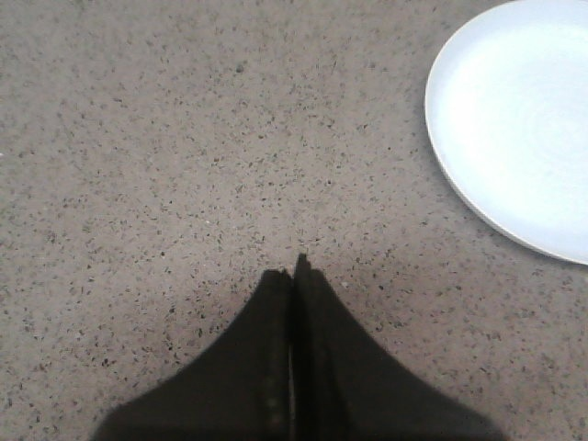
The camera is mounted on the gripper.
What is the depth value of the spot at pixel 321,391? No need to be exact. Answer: 0.07 metres.
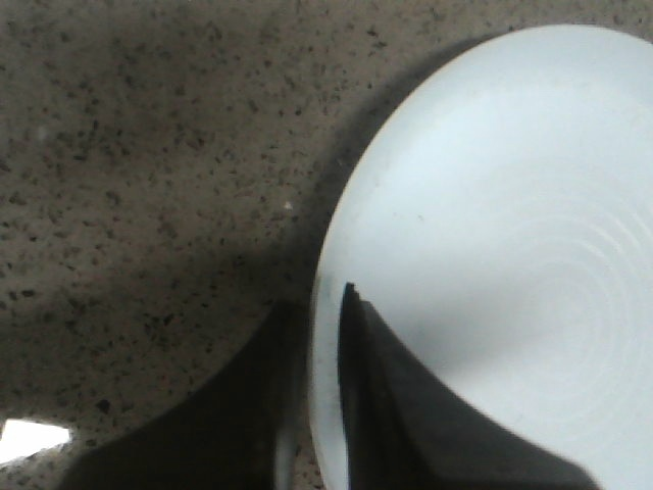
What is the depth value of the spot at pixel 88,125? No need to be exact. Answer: 0.13 metres.
